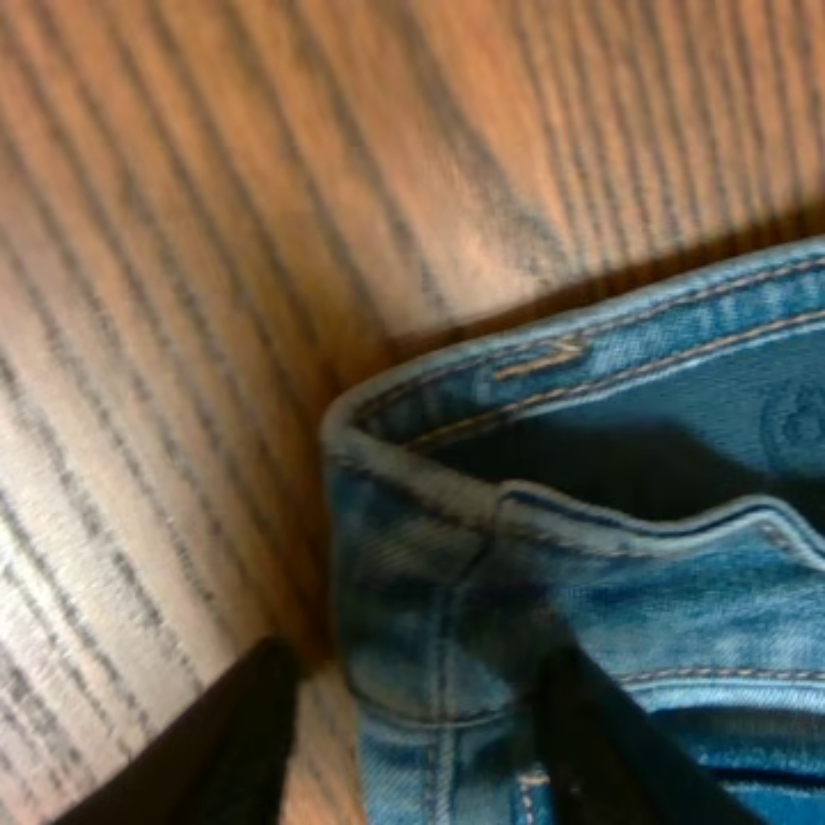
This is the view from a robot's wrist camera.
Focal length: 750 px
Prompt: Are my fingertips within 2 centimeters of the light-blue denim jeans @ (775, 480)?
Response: no

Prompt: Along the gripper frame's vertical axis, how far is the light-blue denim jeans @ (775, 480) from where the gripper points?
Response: up: 2.3 centimeters

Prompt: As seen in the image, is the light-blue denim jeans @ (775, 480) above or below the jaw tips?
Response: above

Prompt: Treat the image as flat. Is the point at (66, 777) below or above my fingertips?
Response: below

